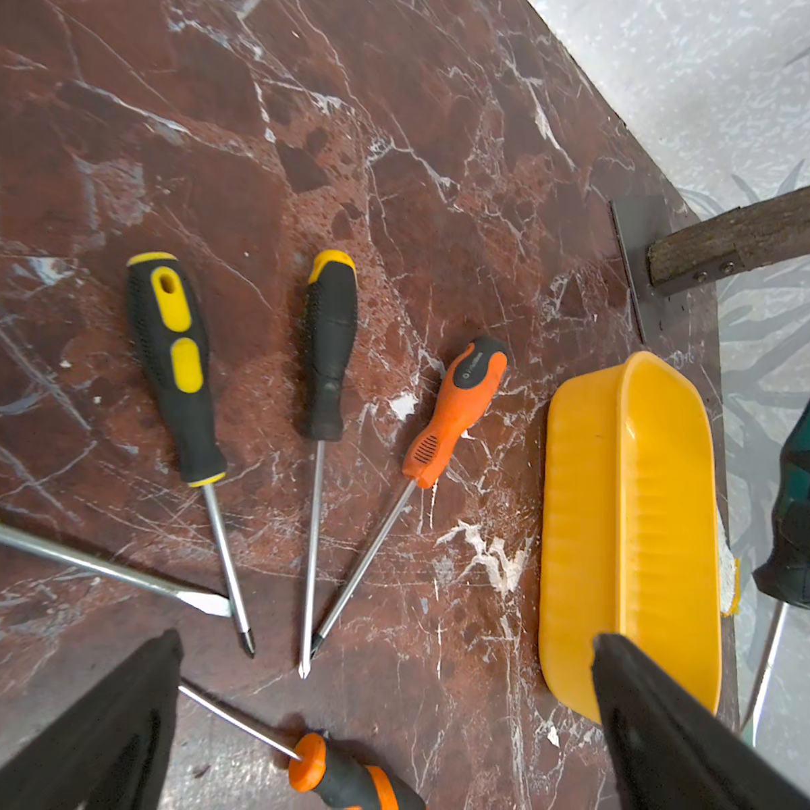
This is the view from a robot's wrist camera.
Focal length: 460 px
Prompt: On which side of the orange-and-black-handled screwdriver at 469,386 does the gripper appear in the picture, right or left?
Response: Left.

Prompt: What horizontal direction, left or right, takes the yellow-handled screwdriver at 167,325 to the orange-and-black-handled screwdriver at 469,386 in this picture?
Response: Right.

Prompt: Does 14 cm of forward motion overshoot the yellow storage box at 649,597, in terms of where the gripper's fingertips end up?
Response: No.

Prompt: Is the yellow storage box at 649,597 farther left than the robot hand?
Response: No.

Prompt: On the screen, to get to the yellow-handled screwdriver at 167,325, which vertical direction does the yellow storage box at 649,597 need to take?
Response: Up.

